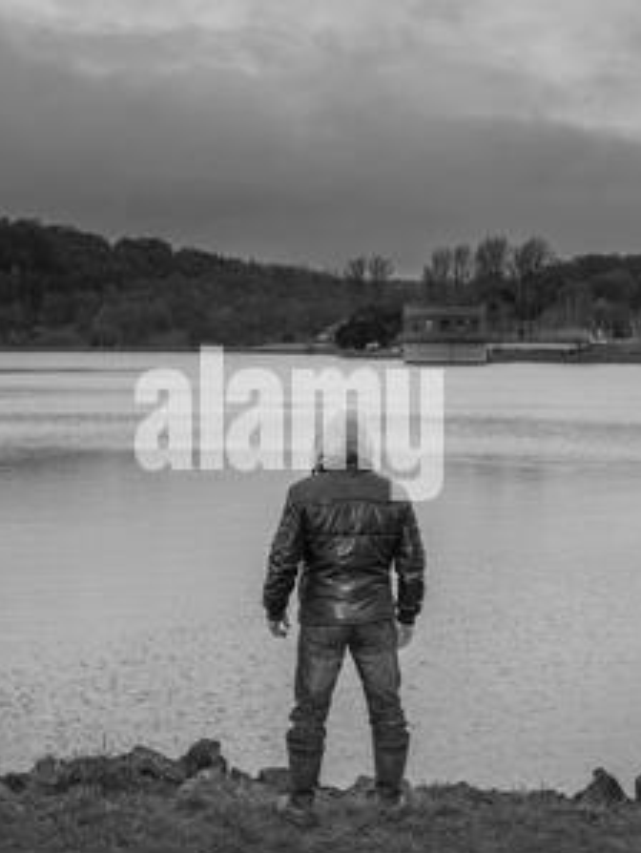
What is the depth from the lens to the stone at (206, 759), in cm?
1141.4
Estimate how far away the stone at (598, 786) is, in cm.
1094.5
